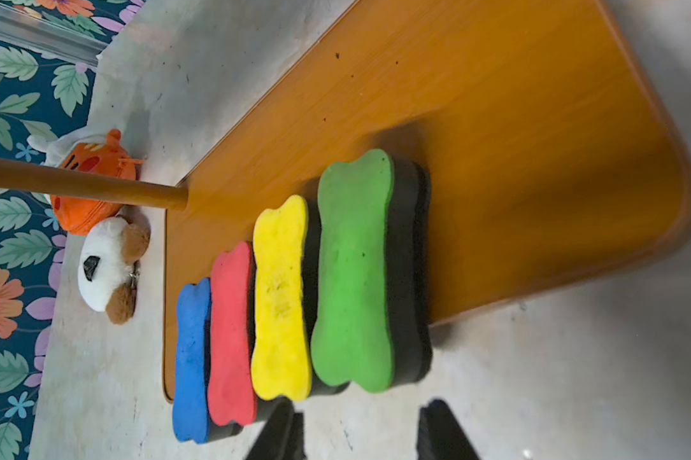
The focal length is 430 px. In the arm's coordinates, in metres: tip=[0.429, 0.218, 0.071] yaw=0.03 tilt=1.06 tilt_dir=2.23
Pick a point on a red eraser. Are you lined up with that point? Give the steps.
Red eraser: at (232, 394)
Going straight down, the gripper lands at: (483, 398)
Gap right in the picture ≈ -0.101 m
Gap up in the picture ≈ -0.006 m
Picture right, in the arm's axes = (cos(yaw), sin(yaw)) = (cos(0.03), sin(0.03)) = (1.000, 0.030)
Picture up, in the arm's axes = (-sin(yaw), cos(yaw)) = (-0.030, 1.000)
Move = gap right × picture right + gap up × picture up = -0.101 × (1.000, 0.030) + (-0.006) × (-0.030, 1.000) = (-0.101, -0.009) m
New position = tip + move = (0.429, 0.218) + (-0.101, -0.009) = (0.328, 0.209) m
Length of the move = √((-0.101)² + (-0.009)²) = 0.101 m
Lined up (within 0.02 m)? 0.101 ≥ 0.02, so no
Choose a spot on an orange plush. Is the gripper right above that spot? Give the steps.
Orange plush: at (92, 158)
Going straight down, the gripper lands at: (483, 398)
Gap right in the picture ≈ -0.355 m
Gap up in the picture ≈ 0.158 m
Picture right, in the arm's axes = (cos(yaw), sin(yaw)) = (cos(0.03), sin(0.03)) = (1.000, 0.030)
Picture up, in the arm's axes = (-sin(yaw), cos(yaw)) = (-0.030, 1.000)
Move = gap right × picture right + gap up × picture up = -0.355 × (1.000, 0.030) + 0.158 × (-0.030, 1.000) = (-0.360, 0.147) m
New position = tip + move = (0.429, 0.218) + (-0.360, 0.147) = (0.069, 0.365) m
Length of the move = √((-0.360)² + 0.147²) = 0.389 m
Lined up (within 0.02 m)? 0.389 ≥ 0.02, so no
